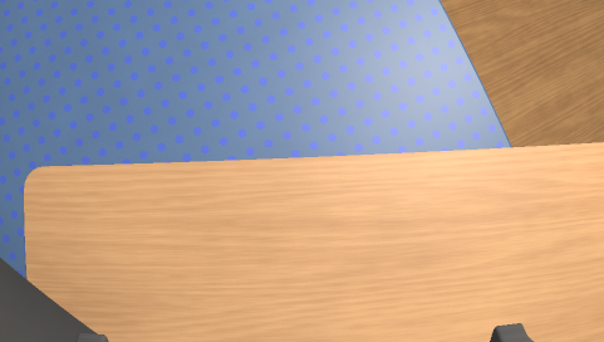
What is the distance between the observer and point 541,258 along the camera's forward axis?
26.5 cm

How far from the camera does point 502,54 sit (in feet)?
4.020

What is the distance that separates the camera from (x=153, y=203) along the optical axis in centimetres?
25.9

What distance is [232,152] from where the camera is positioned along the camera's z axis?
26.4 centimetres

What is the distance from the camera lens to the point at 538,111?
121.8 centimetres

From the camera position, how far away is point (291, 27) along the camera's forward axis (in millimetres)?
270

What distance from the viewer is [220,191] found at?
261mm

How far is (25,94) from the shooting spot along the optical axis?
0.261 m

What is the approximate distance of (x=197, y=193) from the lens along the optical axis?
0.854ft
